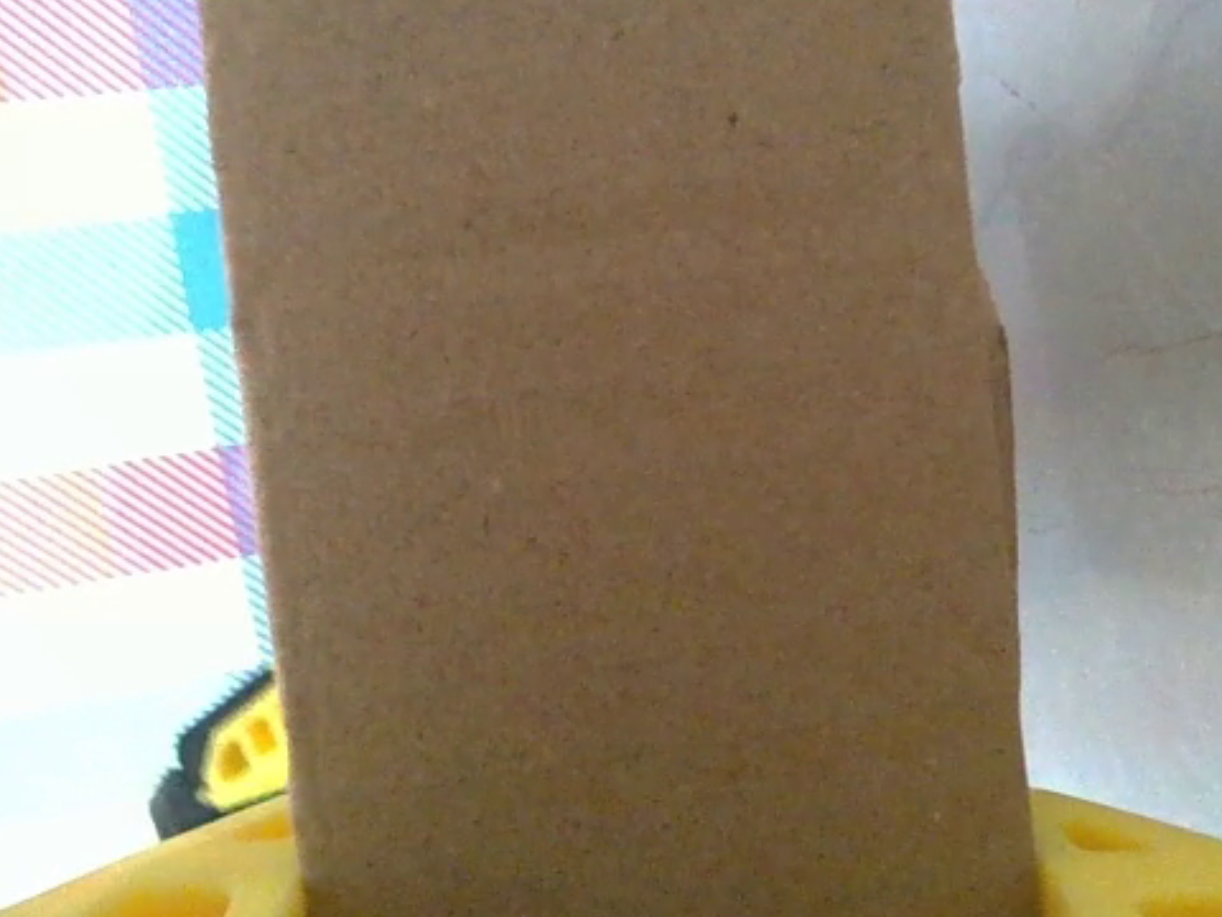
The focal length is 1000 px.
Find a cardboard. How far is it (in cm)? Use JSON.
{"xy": [617, 329], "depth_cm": 7.3}
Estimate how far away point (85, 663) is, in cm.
73.9
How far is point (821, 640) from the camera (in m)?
0.074
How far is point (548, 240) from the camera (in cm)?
7.3
